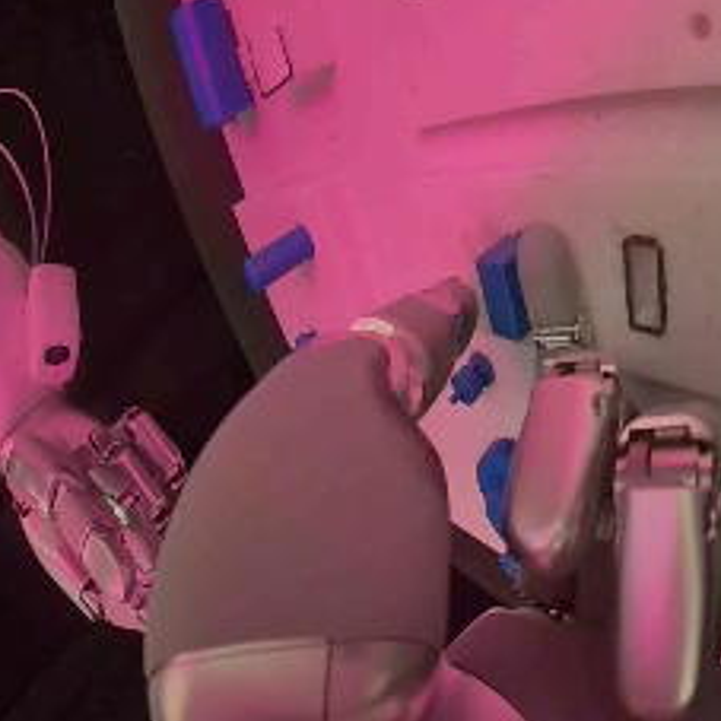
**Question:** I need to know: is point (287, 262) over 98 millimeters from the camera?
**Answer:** yes

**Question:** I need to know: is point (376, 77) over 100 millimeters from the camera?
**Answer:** yes

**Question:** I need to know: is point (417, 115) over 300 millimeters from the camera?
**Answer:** no

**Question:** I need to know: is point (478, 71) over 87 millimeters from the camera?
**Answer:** yes

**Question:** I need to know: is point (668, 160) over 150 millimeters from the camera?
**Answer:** no

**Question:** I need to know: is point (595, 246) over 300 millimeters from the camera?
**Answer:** no

